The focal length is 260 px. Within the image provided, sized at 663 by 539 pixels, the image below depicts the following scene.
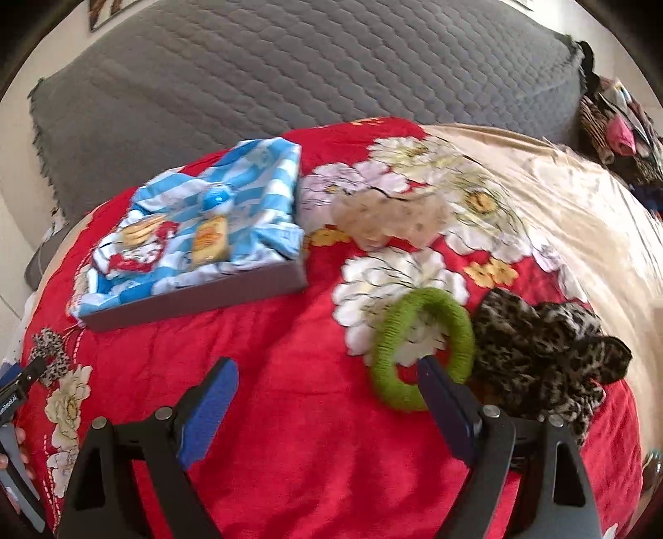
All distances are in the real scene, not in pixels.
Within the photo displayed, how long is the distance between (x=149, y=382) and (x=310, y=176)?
325mm

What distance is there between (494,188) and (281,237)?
261mm

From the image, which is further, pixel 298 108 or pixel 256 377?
pixel 298 108

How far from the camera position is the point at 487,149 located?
42.7 cm

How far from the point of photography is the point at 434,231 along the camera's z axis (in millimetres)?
187

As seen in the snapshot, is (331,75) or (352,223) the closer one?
(352,223)

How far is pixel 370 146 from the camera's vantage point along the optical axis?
1.199 ft

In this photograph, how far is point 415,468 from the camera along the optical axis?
0.118 metres

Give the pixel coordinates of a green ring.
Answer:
(419, 353)

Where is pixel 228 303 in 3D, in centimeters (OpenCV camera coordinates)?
(-9.1, 1.3, 21.5)

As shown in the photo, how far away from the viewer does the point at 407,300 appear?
0.570 feet

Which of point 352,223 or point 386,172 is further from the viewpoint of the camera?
point 386,172

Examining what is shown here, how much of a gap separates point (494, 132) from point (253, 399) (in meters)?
0.799

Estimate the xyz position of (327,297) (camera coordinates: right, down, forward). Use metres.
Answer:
(-0.001, 0.006, 0.193)

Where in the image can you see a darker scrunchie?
[547,353]

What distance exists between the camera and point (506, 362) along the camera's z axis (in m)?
0.129

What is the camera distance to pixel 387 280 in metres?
0.205

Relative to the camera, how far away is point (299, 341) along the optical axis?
17.1 centimetres

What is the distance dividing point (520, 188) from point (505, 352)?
0.343 m
